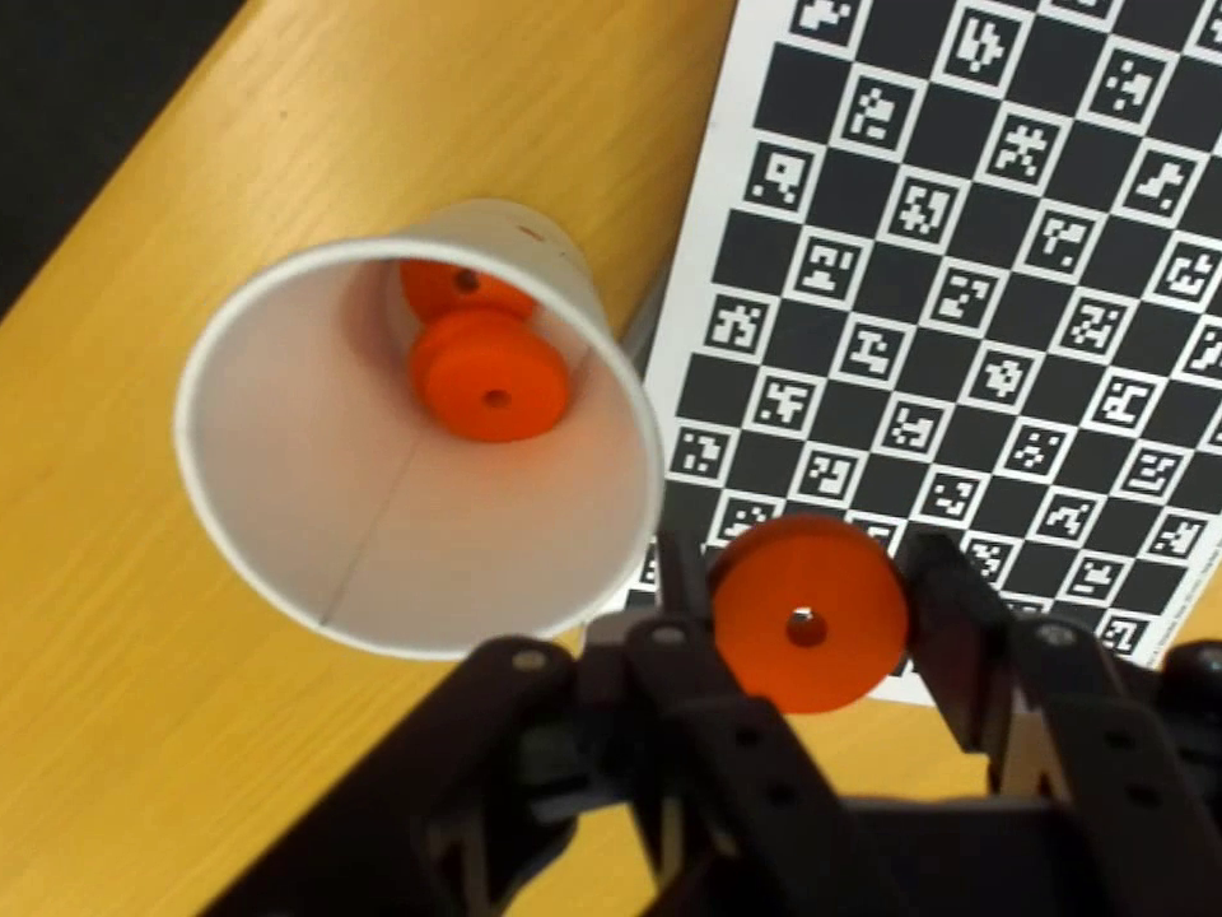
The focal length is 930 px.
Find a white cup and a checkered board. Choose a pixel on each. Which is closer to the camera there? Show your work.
White cup: at (427, 539), depth ~ 22.0 cm
Checkered board: at (1060, 208), depth ~ 24.6 cm
Comparison: 22.0 < 24.6
Answer: white cup
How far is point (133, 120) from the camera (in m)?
1.19
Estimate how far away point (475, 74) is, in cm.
24.4
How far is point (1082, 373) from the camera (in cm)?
27.0
